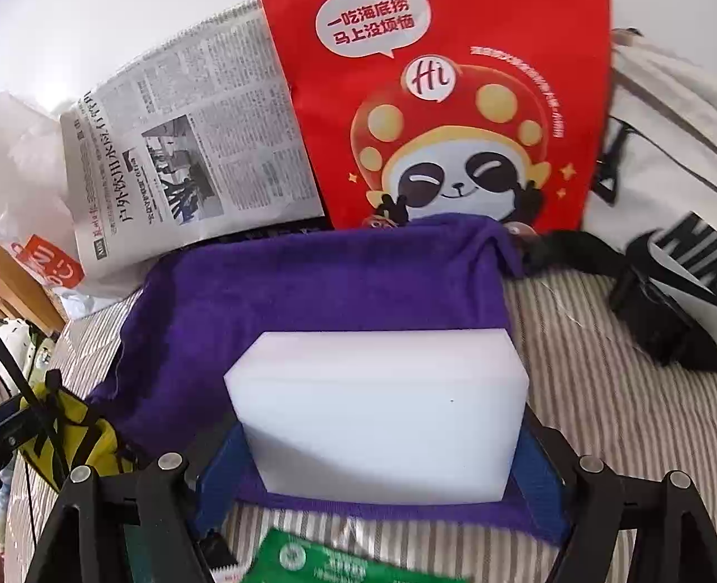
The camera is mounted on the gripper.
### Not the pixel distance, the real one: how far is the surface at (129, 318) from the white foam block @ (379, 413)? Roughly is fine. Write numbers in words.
thirty-one centimetres

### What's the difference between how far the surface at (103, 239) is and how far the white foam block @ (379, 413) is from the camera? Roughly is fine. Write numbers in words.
nineteen centimetres

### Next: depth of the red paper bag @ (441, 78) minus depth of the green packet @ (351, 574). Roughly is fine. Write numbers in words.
five centimetres

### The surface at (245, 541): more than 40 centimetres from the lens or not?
no

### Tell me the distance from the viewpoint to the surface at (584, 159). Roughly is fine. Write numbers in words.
twenty-one centimetres

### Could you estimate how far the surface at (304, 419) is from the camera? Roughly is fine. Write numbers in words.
nine centimetres

